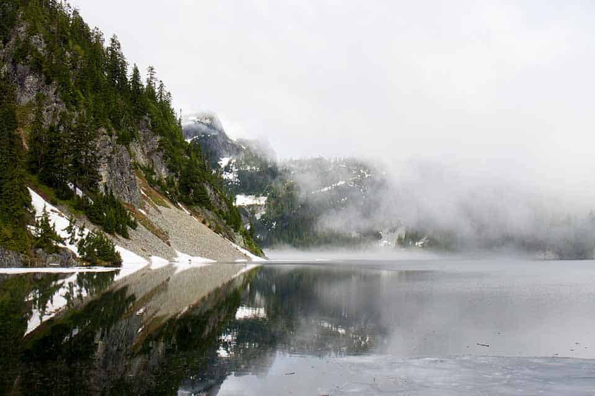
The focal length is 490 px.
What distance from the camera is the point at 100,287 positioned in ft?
141

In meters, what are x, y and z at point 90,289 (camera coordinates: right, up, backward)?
(-17.36, -7.66, -40.94)

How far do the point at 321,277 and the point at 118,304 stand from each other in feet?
145

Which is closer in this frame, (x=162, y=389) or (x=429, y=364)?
(x=162, y=389)

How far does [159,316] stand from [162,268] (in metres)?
50.7

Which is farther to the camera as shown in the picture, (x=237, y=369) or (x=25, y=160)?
(x=25, y=160)

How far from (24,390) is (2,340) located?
25.9 feet

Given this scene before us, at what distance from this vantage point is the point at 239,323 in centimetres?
2839

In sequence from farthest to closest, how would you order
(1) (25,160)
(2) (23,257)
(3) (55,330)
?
(1) (25,160), (2) (23,257), (3) (55,330)

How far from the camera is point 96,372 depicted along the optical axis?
16.1m

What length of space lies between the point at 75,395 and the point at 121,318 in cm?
1391

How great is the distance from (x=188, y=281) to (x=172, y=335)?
30679 millimetres

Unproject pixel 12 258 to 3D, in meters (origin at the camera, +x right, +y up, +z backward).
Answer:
(-35.86, -7.69, -61.56)

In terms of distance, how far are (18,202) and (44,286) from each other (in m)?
30.1

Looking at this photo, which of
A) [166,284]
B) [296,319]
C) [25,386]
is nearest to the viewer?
[25,386]

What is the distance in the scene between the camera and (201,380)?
16000 millimetres

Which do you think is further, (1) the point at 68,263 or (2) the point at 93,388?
(1) the point at 68,263

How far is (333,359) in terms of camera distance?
20266 mm

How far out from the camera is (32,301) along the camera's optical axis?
31.6 metres

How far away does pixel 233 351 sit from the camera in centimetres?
2088

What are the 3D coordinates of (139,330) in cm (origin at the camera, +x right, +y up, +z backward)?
(-775, -653, -2403)

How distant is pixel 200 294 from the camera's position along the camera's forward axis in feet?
138

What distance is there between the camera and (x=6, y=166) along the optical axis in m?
66.2
